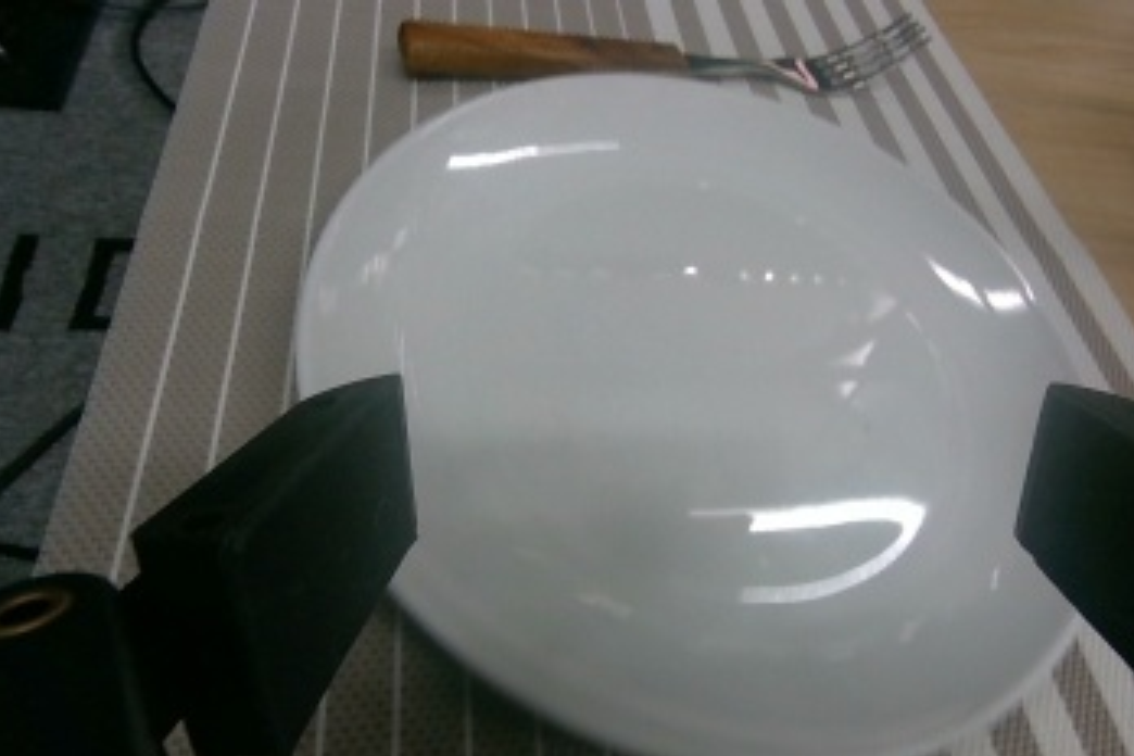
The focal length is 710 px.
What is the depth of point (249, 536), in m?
0.06
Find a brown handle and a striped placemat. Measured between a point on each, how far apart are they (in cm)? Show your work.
Brown handle: at (448, 50), depth ≈ 22.4 cm
Striped placemat: at (298, 96), depth ≈ 21.4 cm
Difference in the image plane ≈ 4.7 cm
Depth difference = 22.4 - 21.4 = 1.0 cm
Total distance = sqrt(difference in the image plane^2 + depth difference^2) = sqrt(4.7^2 + 1.0^2) = 4.8 cm
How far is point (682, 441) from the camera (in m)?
0.17
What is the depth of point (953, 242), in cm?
22.2
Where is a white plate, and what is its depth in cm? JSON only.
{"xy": [721, 347], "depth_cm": 19.3}
